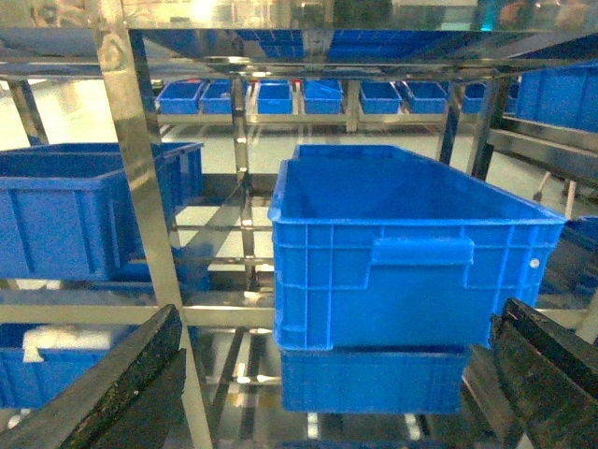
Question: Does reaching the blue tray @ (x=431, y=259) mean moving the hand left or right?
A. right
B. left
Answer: A

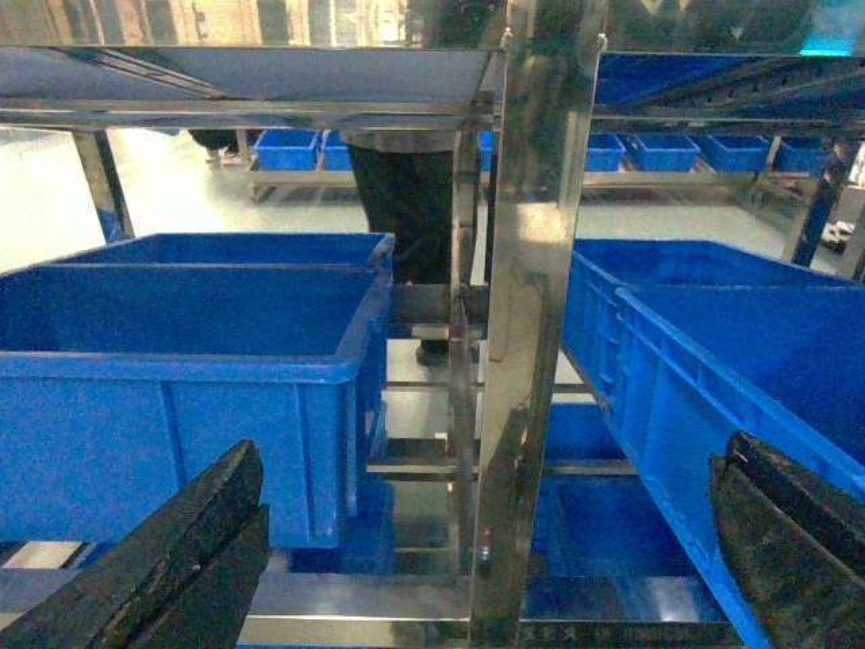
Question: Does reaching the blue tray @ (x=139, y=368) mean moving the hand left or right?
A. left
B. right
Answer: A

